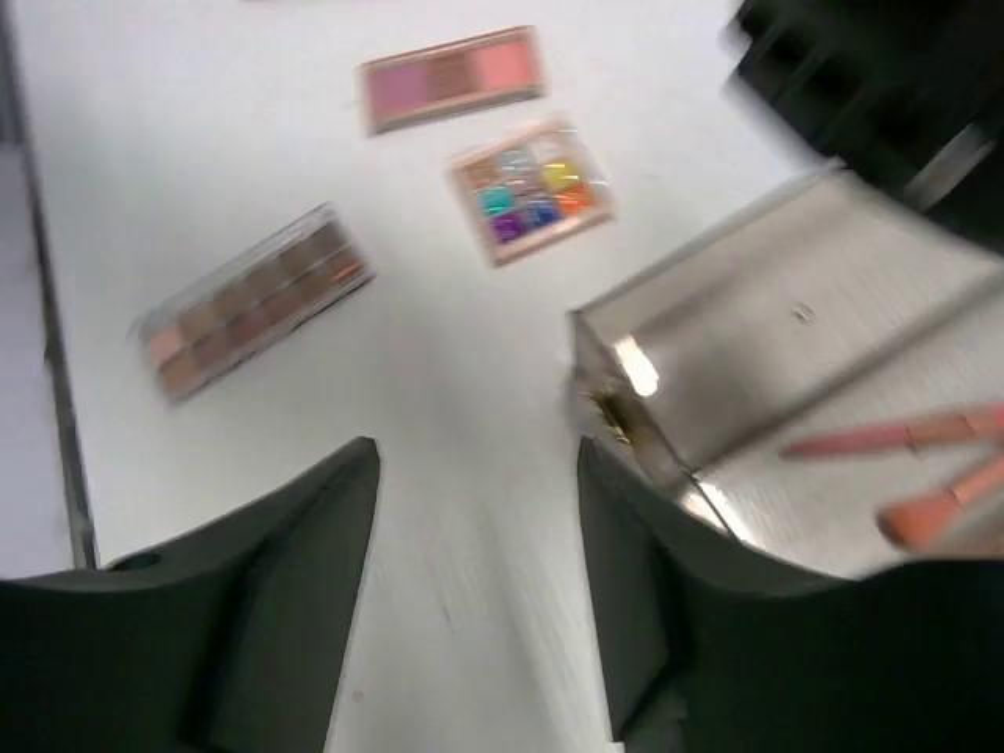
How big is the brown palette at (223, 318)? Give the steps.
Physical size ~ 12.3 cm
Opposite edges: (153, 363), (347, 242)
Size in the image = sqrt((347 - 153)**2 + (363 - 242)**2) = 229 px
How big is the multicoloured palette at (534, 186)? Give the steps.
Physical size ~ 6.9 cm
Opposite edges: (472, 214), (585, 164)
Size in the image = sqrt((585 - 472)**2 + (214 - 164)**2) = 124 px
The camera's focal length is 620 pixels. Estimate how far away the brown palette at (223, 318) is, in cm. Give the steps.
Distance from the camera = focal length * physical size / size in the image = 620 * 12.3 / 229 = 33.3 cm
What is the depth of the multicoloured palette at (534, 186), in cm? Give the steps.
Distance from the camera = focal length * physical size / size in the image = 620 * 6.9 / 124 = 34.5 cm
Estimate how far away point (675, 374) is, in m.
0.302
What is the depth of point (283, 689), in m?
0.088
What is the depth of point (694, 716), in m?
0.069
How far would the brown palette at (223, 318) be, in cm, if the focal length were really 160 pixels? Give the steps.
Distance from the camera = focal length * physical size / size in the image = 160 * 12.3 / 229 = 8.6 cm
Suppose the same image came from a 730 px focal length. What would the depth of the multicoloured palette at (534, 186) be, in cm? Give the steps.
Distance from the camera = focal length * physical size / size in the image = 730 * 6.9 / 124 = 40.6 cm
